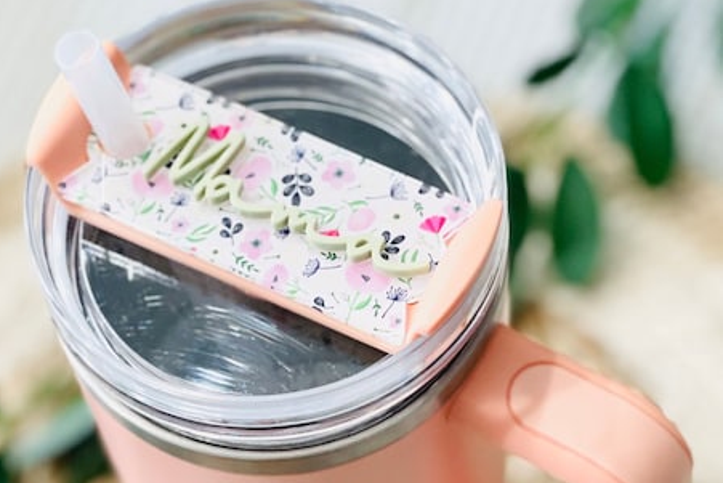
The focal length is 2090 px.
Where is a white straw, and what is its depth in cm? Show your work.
Pixel: (101, 93)
Edge pixels: (68, 32), (135, 154)
Size in pixels = √((135 - 68)² + (154 - 32)²) = 139 px
Real size ≈ 2.9 cm
Depth = focal length × real size / size in pixels = 2090 × 2.9 / 139 = 43.6 cm
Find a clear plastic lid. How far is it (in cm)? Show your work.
Pixel: (218, 324)
Edge pixels: (161, 426), (396, 26)
Size in pixels = √((396 - 161)² + (426 - 26)²) = 464 px
Real size ≈ 9.9 cm
Depth = focal length × real size / size in pixels = 2090 × 9.9 / 464 = 44.6 cm
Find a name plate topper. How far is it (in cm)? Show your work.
Pixel: (282, 214)
Edge pixels: (32, 133), (468, 281)
Size in pixels = √((468 - 32)² + (281 - 133)²) = 460 px
Real size ≈ 9.6 cm
Depth = focal length × real size / size in pixels = 2090 × 9.6 / 460 = 43.6 cm
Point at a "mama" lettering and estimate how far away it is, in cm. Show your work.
Pixel: (278, 214)
Edge pixels: (162, 150), (425, 271)
Size in pixels = √((425 - 162)² + (271 - 150)²) = 289 px
Real size ≈ 6.1 cm
Depth = focal length × real size / size in pixels = 2090 × 6.1 / 289 = 44.1 cm
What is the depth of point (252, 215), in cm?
43.5
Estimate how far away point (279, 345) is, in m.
0.436
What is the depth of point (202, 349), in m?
0.440
